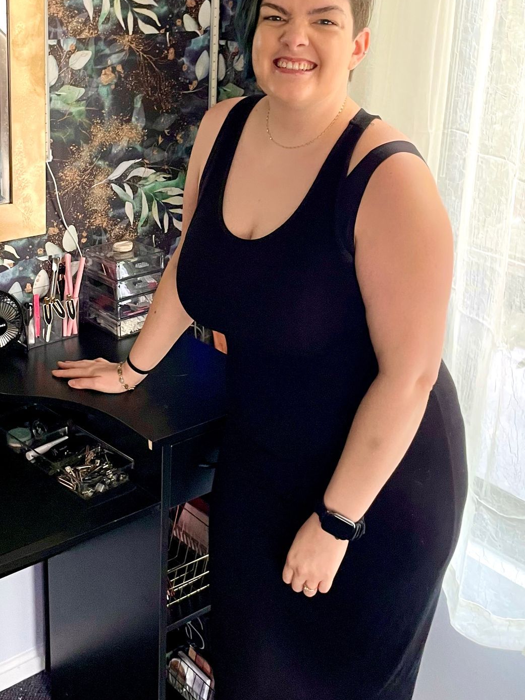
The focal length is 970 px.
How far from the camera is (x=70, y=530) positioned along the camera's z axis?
1.65 m

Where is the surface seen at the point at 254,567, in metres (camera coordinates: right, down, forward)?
(-0.02, 0.36, 1.67)

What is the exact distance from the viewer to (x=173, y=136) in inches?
88.2

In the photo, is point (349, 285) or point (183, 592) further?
point (183, 592)

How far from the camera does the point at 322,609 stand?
1.65 metres

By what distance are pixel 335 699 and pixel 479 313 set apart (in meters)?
0.71

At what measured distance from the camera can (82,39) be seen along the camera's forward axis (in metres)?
1.96

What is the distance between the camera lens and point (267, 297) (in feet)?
4.84

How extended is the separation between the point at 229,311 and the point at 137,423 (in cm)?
34

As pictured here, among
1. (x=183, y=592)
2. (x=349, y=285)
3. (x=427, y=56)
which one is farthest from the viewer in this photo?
(x=183, y=592)

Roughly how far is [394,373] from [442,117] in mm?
557

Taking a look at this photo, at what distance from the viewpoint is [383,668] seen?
1692 millimetres

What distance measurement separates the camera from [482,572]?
6.24 ft

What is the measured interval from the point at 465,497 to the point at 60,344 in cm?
92

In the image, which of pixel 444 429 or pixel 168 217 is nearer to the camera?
pixel 444 429

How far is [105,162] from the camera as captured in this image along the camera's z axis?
6.94 ft

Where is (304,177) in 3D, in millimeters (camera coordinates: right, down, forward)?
(64, -264, 1478)

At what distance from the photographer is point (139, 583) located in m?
1.92

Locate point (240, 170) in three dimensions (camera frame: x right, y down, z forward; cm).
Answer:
(-4, -29, 158)

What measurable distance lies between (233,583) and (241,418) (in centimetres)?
30

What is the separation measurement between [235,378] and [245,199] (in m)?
0.29

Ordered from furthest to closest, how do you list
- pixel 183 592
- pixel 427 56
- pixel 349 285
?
1. pixel 183 592
2. pixel 427 56
3. pixel 349 285

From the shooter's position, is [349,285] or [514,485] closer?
[349,285]
